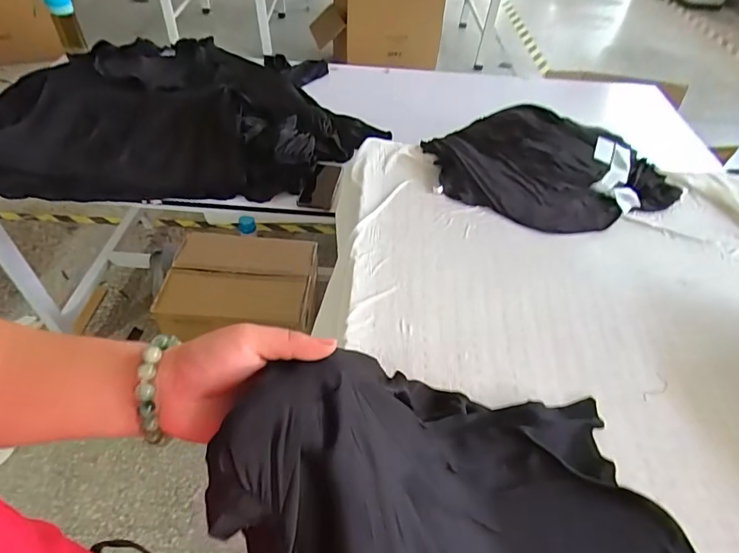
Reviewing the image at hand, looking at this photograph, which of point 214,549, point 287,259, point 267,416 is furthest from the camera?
point 287,259

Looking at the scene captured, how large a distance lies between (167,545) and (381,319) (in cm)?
103.8

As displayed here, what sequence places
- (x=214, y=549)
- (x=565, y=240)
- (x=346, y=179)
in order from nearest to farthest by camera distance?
(x=565, y=240), (x=346, y=179), (x=214, y=549)

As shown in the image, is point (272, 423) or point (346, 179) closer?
point (272, 423)

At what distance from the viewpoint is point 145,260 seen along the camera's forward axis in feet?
6.030

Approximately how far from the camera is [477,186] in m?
0.901

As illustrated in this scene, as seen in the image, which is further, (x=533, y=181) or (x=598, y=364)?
(x=533, y=181)

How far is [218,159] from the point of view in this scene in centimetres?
117.2

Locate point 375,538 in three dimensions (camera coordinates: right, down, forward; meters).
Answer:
(0.005, 0.199, 0.352)

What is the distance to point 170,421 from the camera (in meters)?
0.333

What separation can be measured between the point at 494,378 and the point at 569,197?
1.458ft

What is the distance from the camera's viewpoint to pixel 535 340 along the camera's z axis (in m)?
0.694

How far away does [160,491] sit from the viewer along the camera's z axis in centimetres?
135.0

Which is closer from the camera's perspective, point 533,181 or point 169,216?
point 533,181

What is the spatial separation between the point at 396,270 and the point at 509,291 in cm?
18.7

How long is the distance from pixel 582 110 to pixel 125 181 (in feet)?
4.720

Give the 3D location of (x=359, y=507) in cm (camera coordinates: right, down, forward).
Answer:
(-0.8, 17.3, 34.9)

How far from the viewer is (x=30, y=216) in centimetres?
220.8

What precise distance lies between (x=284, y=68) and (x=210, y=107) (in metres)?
0.397

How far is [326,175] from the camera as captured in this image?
3.698 feet

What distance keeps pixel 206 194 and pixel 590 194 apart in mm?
841

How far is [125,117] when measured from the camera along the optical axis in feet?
4.291

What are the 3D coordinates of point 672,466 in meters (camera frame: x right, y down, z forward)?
(0.377, 0.236, 0.577)
